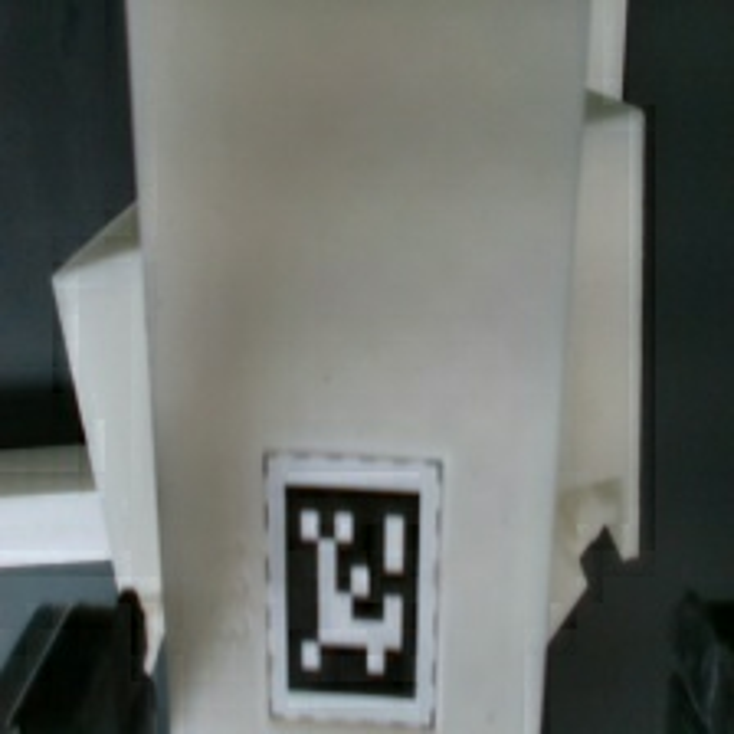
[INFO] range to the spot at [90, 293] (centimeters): 12.0
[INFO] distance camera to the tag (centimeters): 8.5
